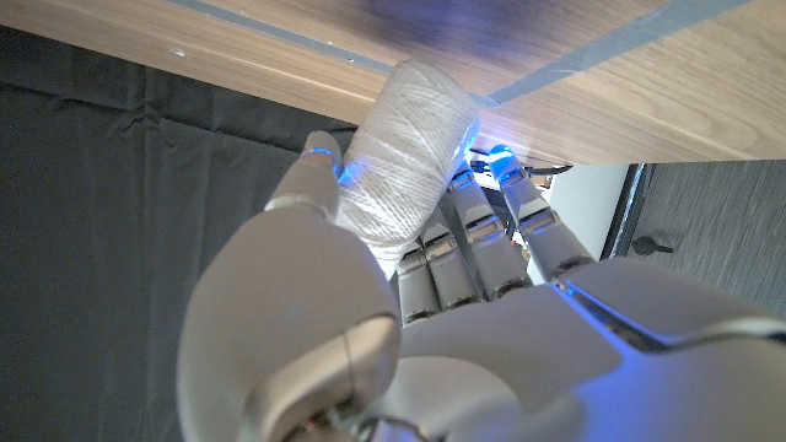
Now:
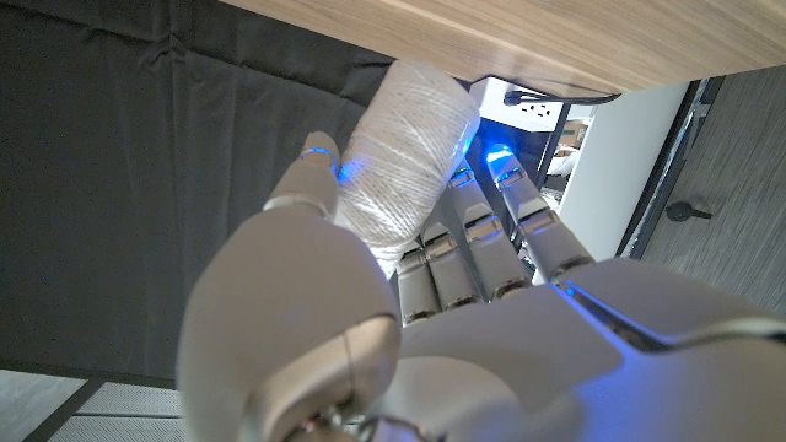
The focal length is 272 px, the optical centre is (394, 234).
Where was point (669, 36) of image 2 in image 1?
[602, 138]
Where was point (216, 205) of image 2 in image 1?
[187, 264]
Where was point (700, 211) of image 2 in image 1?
[662, 246]
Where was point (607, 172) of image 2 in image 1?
[576, 209]
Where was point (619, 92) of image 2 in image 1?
[571, 164]
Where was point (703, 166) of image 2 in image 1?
[660, 204]
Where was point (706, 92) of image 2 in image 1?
hidden
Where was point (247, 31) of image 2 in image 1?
[223, 100]
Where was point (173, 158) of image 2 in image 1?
[142, 220]
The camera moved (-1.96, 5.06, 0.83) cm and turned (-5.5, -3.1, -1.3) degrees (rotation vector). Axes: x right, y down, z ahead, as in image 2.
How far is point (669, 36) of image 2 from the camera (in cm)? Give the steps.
In image 1: (602, 138)
Lens distortion: small, but non-square pixels can throw off triangulation
Depth ≈ 23.2 cm
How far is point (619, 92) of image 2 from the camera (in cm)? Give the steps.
In image 1: (571, 164)
Lens distortion: small, but non-square pixels can throw off triangulation
Depth ≈ 36.9 cm
